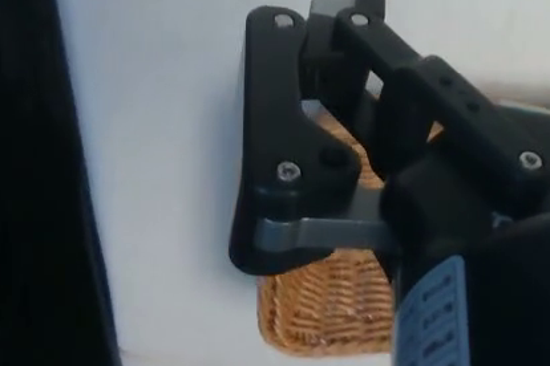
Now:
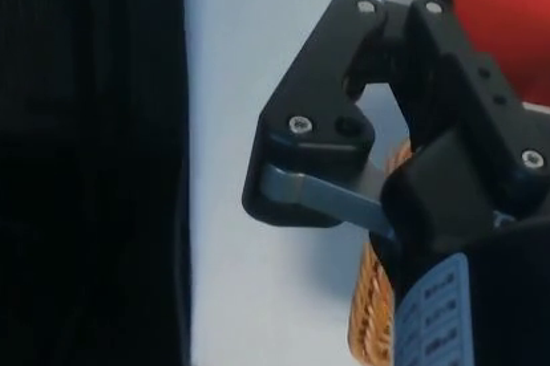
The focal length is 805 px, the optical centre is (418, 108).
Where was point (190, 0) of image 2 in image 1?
[67, 23]
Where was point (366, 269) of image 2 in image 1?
hidden
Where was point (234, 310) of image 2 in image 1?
[153, 300]
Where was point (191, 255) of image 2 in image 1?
[104, 254]
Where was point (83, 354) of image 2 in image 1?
[29, 324]
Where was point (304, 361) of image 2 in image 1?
[229, 338]
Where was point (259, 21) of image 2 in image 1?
[139, 39]
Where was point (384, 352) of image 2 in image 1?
[295, 334]
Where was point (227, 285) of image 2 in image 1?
[143, 279]
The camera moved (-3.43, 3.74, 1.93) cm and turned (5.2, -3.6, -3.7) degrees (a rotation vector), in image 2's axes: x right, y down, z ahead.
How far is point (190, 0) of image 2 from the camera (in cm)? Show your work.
Same point in image 1: (67, 23)
Lens distortion: small
Corrected for the turn = (67, 23) rotated by (-5.2, 3.6, 3.7) degrees = (131, 77)
Shift in y = 77 - 0 = 77 px
Pixels from centre = 77 - 108 = -31 px
Depth = (focal length * move down - pixels from centre * move ahead) / shift = (805 * 3.74 - (-31) * 1.93) / 77 = (3010.7 - (-59.83)) / 77 = 3070.53 / 77 = 39.9 cm
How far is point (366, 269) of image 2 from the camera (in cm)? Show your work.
Same point in image 1: hidden, so can't triangulate
Depth by eye: about 41.5 cm
